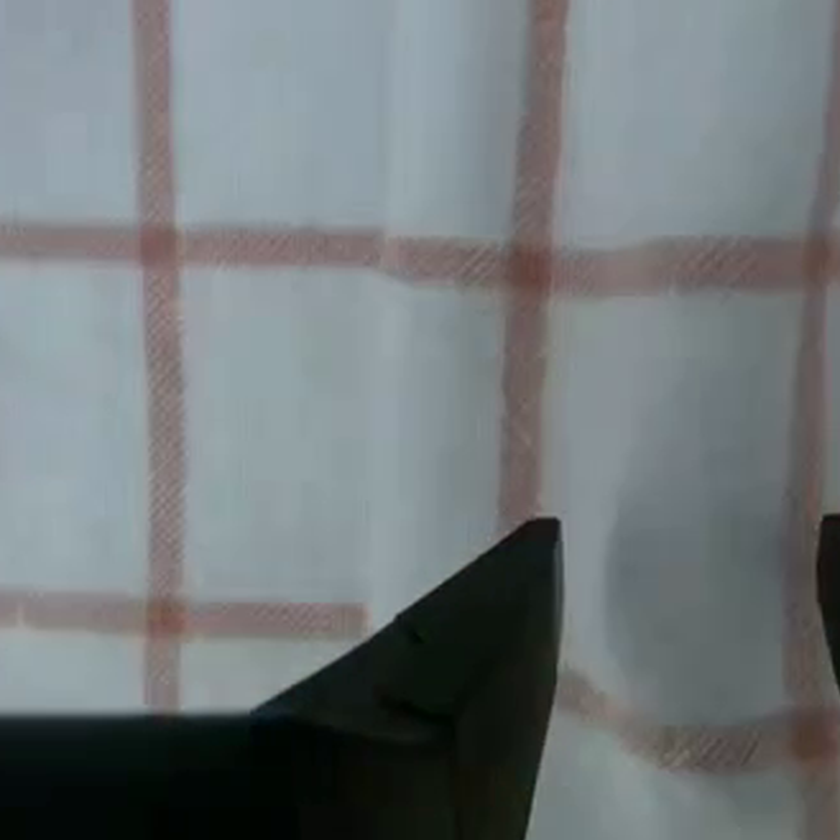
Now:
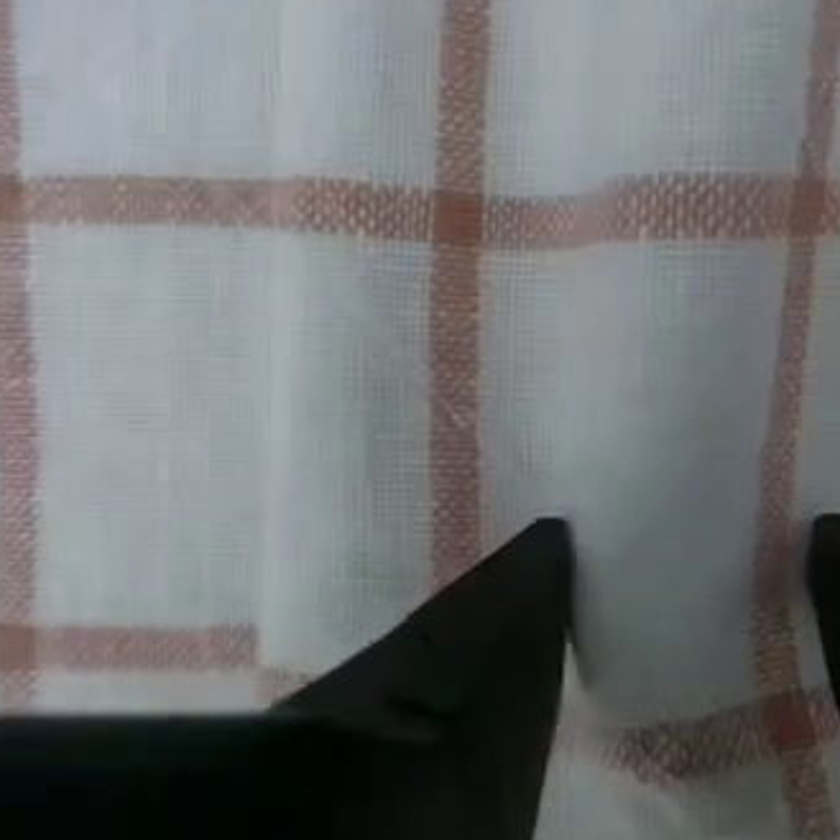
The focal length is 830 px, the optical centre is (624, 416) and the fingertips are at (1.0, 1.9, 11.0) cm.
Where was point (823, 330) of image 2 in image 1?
[836, 366]
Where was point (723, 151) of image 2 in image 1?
[747, 215]
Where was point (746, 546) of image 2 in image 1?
[769, 548]
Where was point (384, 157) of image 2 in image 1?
[469, 216]
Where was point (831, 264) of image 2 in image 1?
out of view
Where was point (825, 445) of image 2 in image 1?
[839, 461]
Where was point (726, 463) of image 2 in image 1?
[750, 478]
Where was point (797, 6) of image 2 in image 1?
[809, 97]
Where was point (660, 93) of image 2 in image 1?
[696, 167]
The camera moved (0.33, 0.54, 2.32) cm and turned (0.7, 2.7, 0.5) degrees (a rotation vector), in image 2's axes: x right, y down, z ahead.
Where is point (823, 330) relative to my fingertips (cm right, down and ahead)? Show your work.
Same point in image 1: (836, 366)
Lens distortion: small
With the camera's turn undone = (836, 366) rotated by (-0.7, -2.7, -0.5) degrees = (794, 375)
Parallax in y = 375 − 330 = 45 px
Pixels from centre = 375 − 416 = -41 px
Depth = (focal length × move down − pixels from centre × move ahead) ÷ parallax = (830 × 0.54 − (-41) × 2.32) ÷ 45 = (448.2 − (-95.12)) ÷ 45 = 543.32 ÷ 45 = 12.1 cm
Right of the camera = (x − centre x) × depth ÷ focal length = (823 − 624) × 12.1 ÷ 830 = 2.9 cm
Down from the camera = (y − centre y) × depth ÷ focal length = (330 − 416) × 12.1 ÷ 830 = -1.3 cm
From the fingertips = (right, down, depth) − fingertips = (2.9, -1.3, 12.1) − (1.0, 1.9, 11.0) = (1.9, -3.2, 1.1) cm
Would the fingertips close on that exact spot? no
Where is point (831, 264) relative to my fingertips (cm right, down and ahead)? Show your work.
Same point in image 1: out of view, so can't triangulate
Depth ≈ 11.2 cm
Right of the camera = (x − centre x) × depth ÷ focal length = (831 − 624) × 11.2 ÷ 830 = 2.8 cm
Down from the camera = (y − centre y) × depth ÷ focal length = (264 − 416) × 11.2 ÷ 830 = -2.1 cm
From the fingertips = (right, down, depth) − fingertips = (2.8, -2.1, 11.2) − (1.0, 1.9, 11.0) = (1.8, -4.0, 0.2) cm
Would the fingertips close on that exact spot? no
